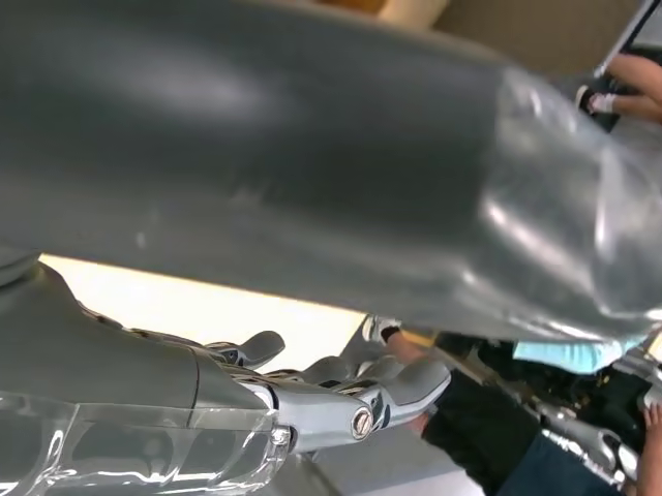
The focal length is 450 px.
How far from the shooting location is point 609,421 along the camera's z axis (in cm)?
162.8

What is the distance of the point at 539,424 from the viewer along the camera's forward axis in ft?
5.274

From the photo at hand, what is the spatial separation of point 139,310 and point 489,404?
155.8 centimetres

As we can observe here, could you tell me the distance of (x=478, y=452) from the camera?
1613 mm

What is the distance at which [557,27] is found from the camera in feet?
1.127

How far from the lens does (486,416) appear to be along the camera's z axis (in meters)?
1.630

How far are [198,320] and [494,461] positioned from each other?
1.478 metres

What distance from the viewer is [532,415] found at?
163.1 cm

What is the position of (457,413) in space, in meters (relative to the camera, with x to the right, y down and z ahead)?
(0.481, 0.630, 1.672)

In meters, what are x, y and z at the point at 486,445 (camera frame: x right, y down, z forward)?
(0.564, 0.718, 1.590)

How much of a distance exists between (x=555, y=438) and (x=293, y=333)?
1476mm

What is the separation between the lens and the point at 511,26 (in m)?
0.389

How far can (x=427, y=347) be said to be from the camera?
8.295 feet

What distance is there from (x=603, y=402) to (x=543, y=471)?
15.91 inches

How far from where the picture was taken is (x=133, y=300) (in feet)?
1.345

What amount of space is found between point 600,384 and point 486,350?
1.508 ft

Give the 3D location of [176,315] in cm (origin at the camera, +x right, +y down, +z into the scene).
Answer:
(-15.5, 6.8, 44.7)

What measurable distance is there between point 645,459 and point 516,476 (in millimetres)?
430
